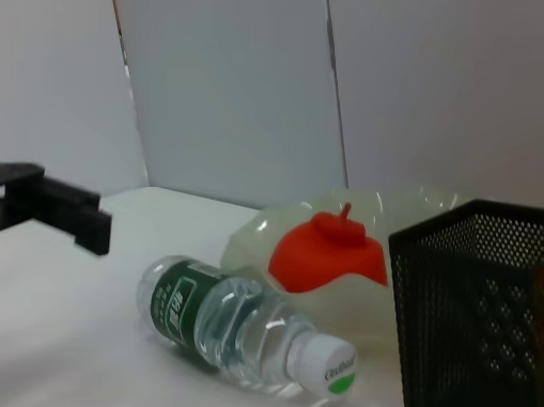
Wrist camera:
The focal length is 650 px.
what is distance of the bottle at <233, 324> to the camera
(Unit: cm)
I'd say 38.6 cm.
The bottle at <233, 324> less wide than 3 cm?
No.
